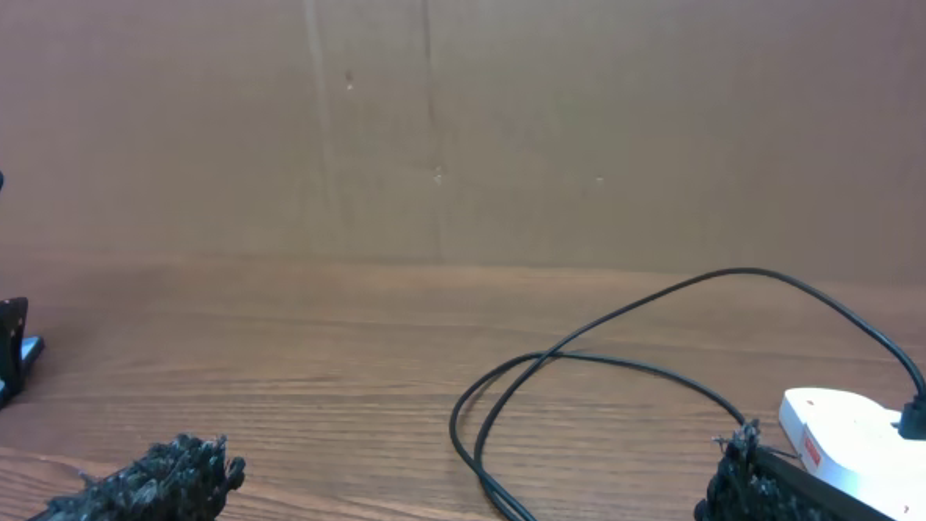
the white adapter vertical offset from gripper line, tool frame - 0.12 m down
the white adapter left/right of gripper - right
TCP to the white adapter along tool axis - 0.12 m
